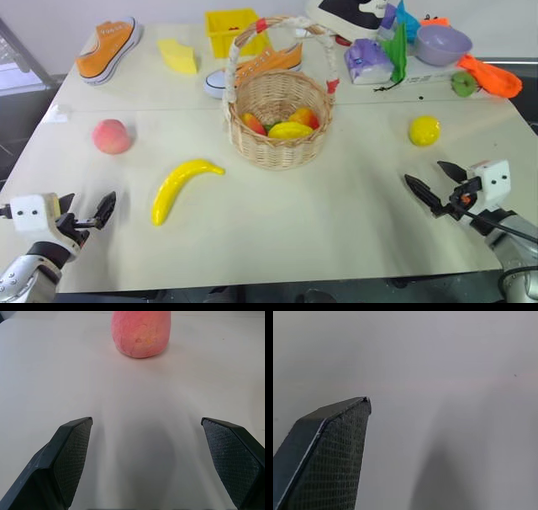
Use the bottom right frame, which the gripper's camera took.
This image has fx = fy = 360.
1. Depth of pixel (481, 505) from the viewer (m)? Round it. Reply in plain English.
Pixel (481, 505) has a depth from the camera of 0.12 metres.
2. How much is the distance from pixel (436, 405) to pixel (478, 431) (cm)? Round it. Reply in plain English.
Straight-line distance, pixel (436, 405) to pixel (478, 431): 2 centimetres.
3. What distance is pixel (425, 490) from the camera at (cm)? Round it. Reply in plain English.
Pixel (425, 490) has a depth from the camera of 13 centimetres.
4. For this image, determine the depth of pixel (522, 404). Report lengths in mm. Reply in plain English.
Measured from the camera, pixel (522, 404) is 149 millimetres away.
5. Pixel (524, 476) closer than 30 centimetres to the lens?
Yes
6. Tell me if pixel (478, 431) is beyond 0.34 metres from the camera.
No
